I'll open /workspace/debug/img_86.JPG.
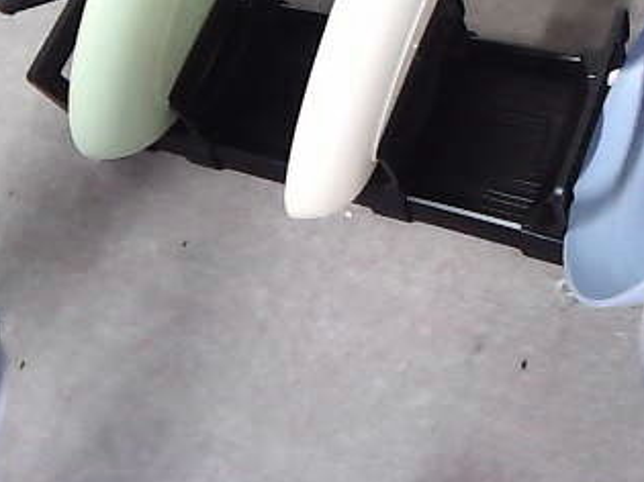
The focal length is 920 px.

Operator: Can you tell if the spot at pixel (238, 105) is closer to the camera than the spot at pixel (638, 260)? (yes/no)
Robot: no
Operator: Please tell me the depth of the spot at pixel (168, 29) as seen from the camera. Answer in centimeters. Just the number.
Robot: 46
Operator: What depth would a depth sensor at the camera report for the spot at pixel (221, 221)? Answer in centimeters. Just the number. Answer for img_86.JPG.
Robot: 56
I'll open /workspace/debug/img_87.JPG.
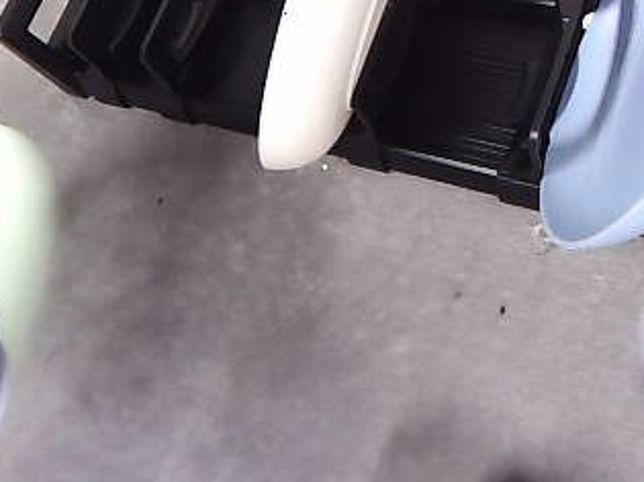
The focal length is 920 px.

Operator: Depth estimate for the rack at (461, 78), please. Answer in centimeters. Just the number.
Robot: 50
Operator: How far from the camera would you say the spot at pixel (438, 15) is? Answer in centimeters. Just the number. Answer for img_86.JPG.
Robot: 47
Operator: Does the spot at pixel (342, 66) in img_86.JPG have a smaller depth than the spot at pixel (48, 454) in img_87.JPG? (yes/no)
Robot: yes
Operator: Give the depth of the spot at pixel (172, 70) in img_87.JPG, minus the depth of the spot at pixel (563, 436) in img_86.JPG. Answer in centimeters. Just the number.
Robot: 8
